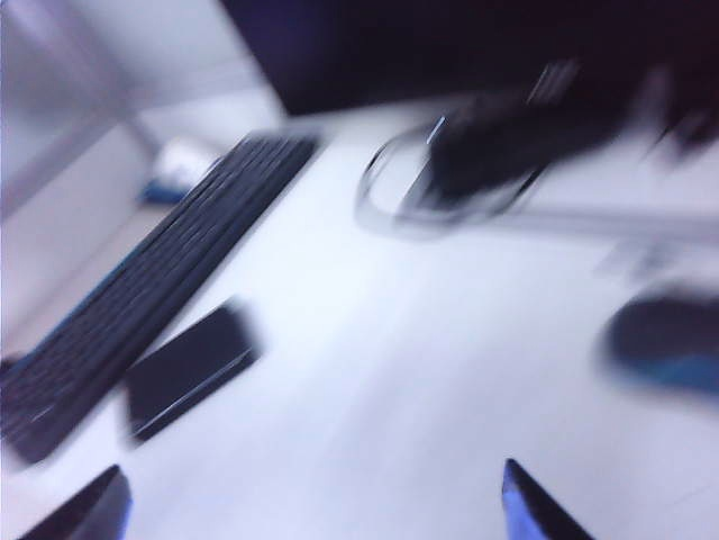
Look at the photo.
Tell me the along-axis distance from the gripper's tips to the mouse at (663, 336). Approximately 5.6 inches.
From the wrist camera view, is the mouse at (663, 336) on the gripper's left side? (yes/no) No
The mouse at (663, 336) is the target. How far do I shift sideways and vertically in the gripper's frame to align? 6.1 inches right / 3.2 inches down.
